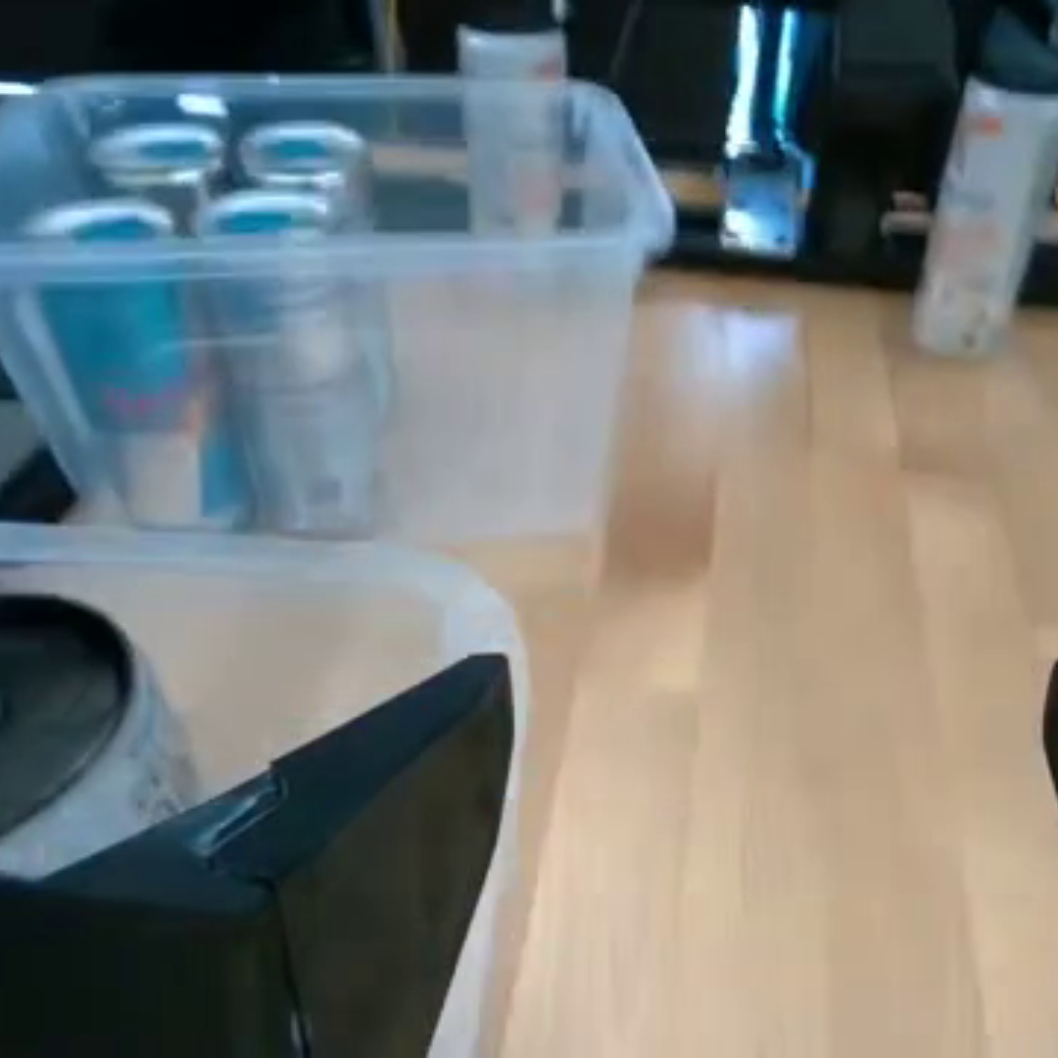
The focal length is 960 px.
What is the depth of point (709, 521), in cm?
45.9
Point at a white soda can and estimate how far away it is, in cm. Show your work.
Position in the image: (1012, 142)
Edge pixels: (954, 355), (1024, 91)
Size in pixels = sqrt((1024 - 954)^2 + (355 - 91)^2) = 273 px
True size ≈ 15.0 cm
Depth = focal length * true size / size in pixels = 960 * 15.0 / 273 = 52.7 cm
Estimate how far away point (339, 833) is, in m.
0.067
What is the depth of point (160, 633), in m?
0.382
